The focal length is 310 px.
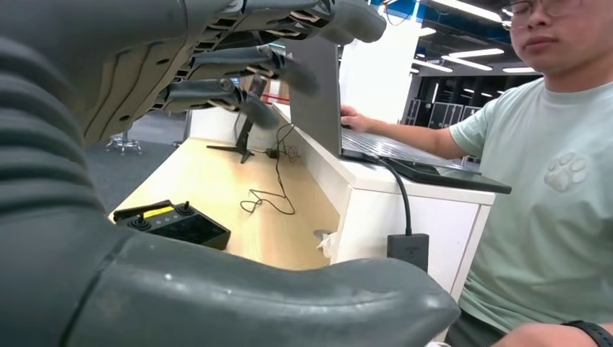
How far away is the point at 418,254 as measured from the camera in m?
0.341
